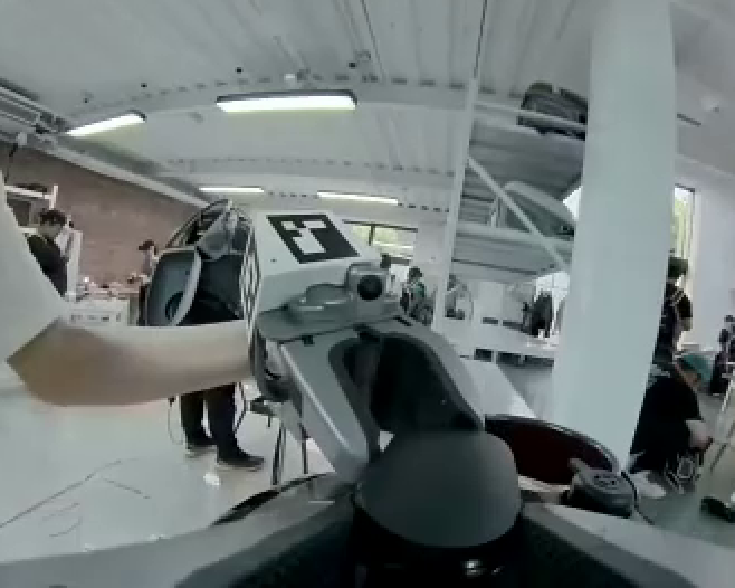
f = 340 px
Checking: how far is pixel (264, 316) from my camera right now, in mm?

215

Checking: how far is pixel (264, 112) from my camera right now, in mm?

3565

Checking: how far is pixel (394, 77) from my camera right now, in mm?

2543

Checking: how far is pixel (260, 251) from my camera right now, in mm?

220

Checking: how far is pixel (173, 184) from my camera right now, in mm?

5667

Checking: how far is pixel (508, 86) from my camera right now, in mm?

2259

